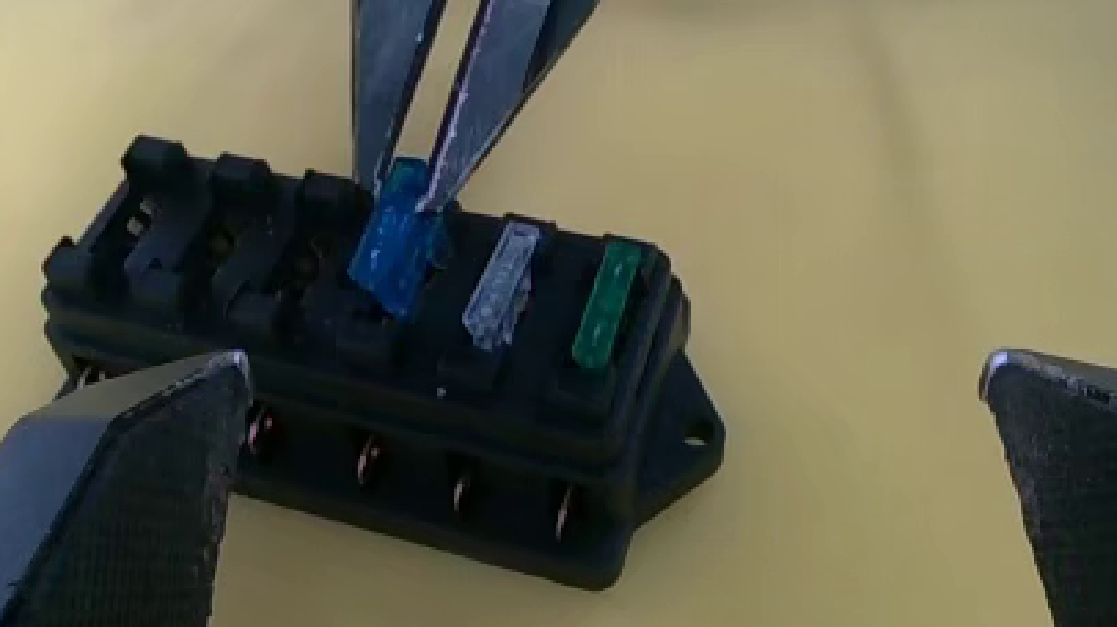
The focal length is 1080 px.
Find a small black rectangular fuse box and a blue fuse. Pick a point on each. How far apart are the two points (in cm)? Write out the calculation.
Small black rectangular fuse box: at (524, 460), depth ~ 15.5 cm
Blue fuse: at (394, 276), depth ~ 15.9 cm
Offset in the image plane ~ 3.3 cm
Depth offset = 15.9 - 15.5 = 0.4 cm
Distance = sqrt(offset in the image plane**2 + depth offset**2) = sqrt(3.3**2 + 0.4**2) = 3.3 cm
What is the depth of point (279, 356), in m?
0.16
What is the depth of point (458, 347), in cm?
15.6
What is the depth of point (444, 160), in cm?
16.4
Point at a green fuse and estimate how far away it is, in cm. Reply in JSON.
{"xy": [590, 350], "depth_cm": 15.1}
